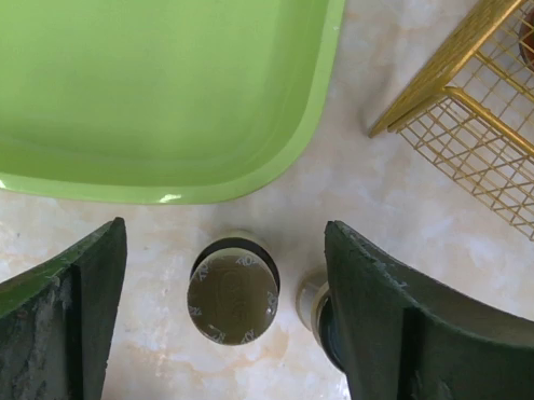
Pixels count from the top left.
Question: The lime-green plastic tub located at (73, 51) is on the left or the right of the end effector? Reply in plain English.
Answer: For alignment with the lime-green plastic tub, the direction of travel is left.

